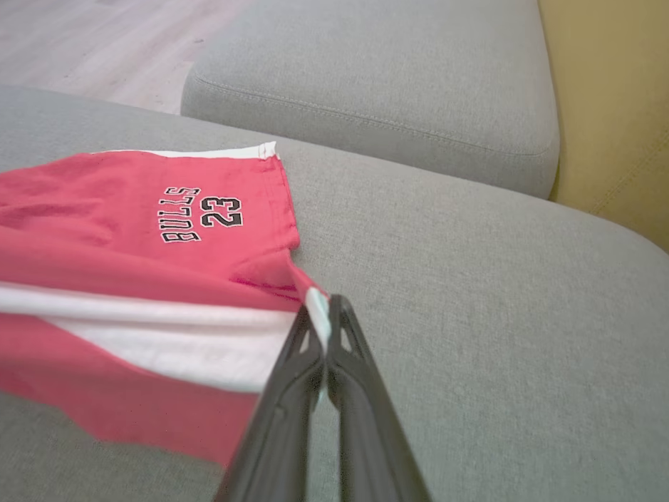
How long would a straight line from the surface at x=387, y=296 to the surface at x=196, y=152 be? -> approx. 0.224m
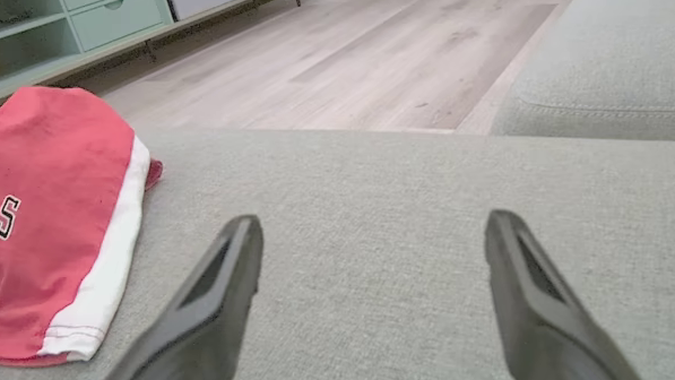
How long would a straight line from the surface at x=11, y=320 to the surface at x=602, y=67 be? -> approx. 0.551m
